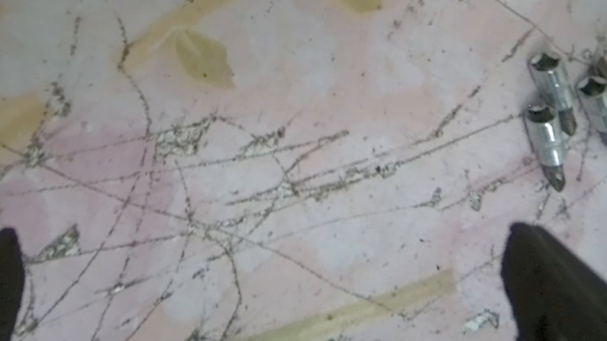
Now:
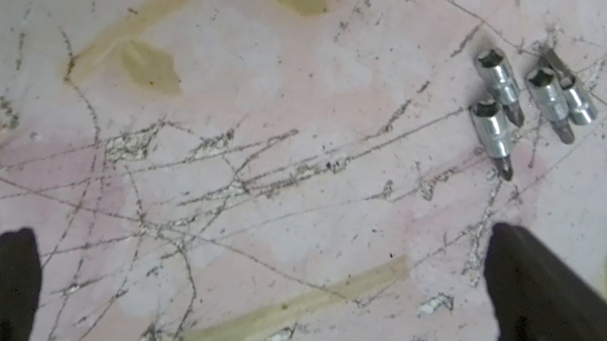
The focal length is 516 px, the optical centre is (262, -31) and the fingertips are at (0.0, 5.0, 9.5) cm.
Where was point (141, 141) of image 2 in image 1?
[192, 135]
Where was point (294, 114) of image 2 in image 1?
[345, 114]
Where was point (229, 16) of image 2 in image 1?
[284, 9]
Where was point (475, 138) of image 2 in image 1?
[526, 146]
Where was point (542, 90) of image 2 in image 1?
[593, 99]
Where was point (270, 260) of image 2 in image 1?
[317, 267]
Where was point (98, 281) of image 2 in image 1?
[143, 282]
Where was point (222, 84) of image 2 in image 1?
[275, 79]
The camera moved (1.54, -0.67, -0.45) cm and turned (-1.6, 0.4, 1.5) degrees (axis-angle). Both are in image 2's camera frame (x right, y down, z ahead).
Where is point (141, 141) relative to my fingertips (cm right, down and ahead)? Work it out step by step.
Match in image 1: (192, 135)
Lens distortion: small
With the camera's turn undone = (192, 135) rotated by (1.6, -0.4, -1.5) degrees = (193, 121)
Shift in x = 193 - 141 = 52 px
Pixels from centre = 193 - 262 = -69 px
Depth = (focal length * move right - pixels from centre * move ahead) / shift = (516 * 1.54 - (-69) * (-0.45)) / 52 = (794.64 - 31.05) / 52 = 763.59 / 52 = 14.7 cm
Right of the camera ~ -3.5 cm
Down from the camera ~ 4.6 cm
From the fingertips = (right, down, depth) - fingertips = (-3.5, 4.6, 14.7) - (0.0, 5.0, 9.5) = (-3.5, -0.4, 5.2) cm
Would closing now pinch that exact spot? no
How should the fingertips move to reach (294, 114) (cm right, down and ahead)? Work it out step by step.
Match in image 1: (345, 114)
Lens distortion: small
With the camera's turn undone = (345, 114) rotated by (1.6, -0.4, -1.5) degrees = (344, 96)
Shift in x = 344 - 294 = 50 px
Pixels from centre = 344 - 262 = 82 px
Depth = (focal length * move right - pixels from centre * move ahead) / shift = (516 * 1.54 - 82 * (-0.45)) / 50 = (794.64 - (-36.9)) / 50 = 831.54 / 50 = 16.6 cm
Right of the camera ~ 1.0 cm
Down from the camera ~ 4.4 cm
From the fingertips = (right, down, depth) - fingertips = (1.0, 4.4, 16.6) - (0.0, 5.0, 9.5) = (1.0, -0.6, 7.1) cm
Would closing now pinch that exact spot? no
